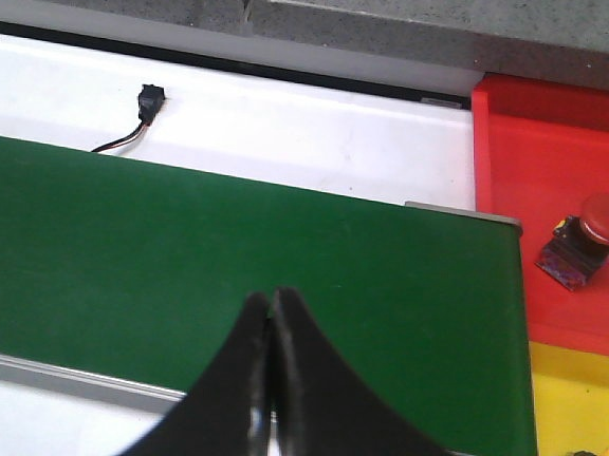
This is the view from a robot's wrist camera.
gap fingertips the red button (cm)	32.2
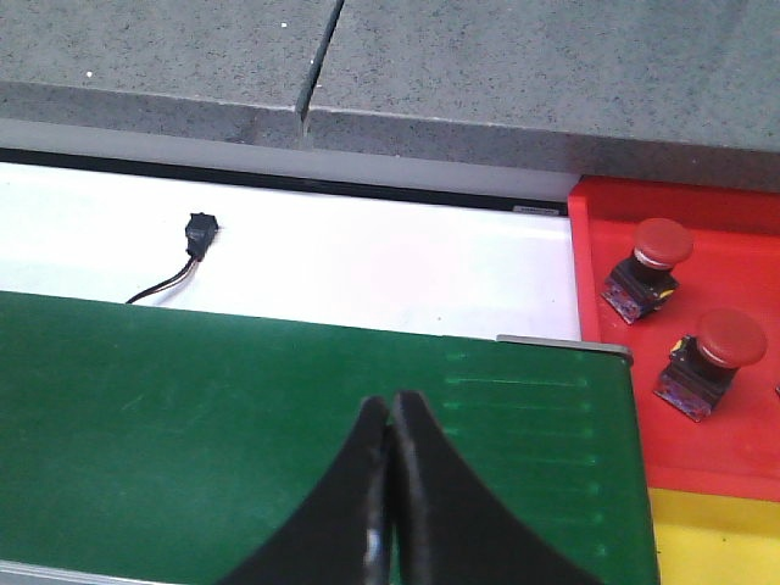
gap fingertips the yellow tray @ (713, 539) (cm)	32.5
